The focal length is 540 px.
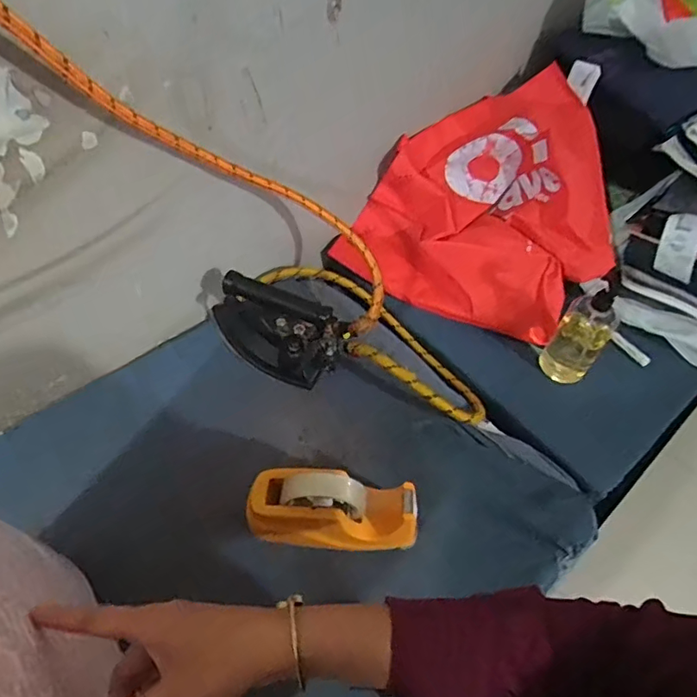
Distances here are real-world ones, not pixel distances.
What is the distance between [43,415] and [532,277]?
76.3cm

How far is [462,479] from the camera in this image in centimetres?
72.0

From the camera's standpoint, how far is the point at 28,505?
0.685 metres

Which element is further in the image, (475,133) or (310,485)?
(475,133)

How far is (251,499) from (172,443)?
0.178m

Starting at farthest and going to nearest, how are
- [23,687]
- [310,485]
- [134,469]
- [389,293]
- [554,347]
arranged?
[389,293] > [554,347] > [134,469] > [310,485] > [23,687]

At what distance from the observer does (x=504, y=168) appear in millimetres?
973

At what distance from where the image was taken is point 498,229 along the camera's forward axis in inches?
38.84

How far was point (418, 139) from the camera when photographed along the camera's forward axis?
90.8 centimetres

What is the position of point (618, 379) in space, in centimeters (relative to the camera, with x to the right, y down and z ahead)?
(46.5, 5.3, 93.8)

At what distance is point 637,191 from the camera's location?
3.455 feet

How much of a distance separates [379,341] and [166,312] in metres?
0.340

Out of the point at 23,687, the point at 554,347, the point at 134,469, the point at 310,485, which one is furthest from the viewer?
the point at 554,347

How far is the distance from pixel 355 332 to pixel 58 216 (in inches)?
16.11

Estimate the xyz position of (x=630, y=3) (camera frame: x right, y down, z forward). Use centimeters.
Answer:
(47.2, -57.9, 91.2)

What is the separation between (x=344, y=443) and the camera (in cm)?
74.7

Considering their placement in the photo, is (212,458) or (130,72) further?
(212,458)

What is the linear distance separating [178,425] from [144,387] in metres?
0.075

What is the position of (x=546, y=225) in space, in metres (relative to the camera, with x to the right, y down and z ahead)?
(0.341, -0.212, 0.938)

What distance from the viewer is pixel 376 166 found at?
0.904m

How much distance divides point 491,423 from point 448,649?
51.7 cm

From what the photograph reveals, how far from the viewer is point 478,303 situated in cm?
91.7

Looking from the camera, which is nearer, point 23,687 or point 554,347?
point 23,687
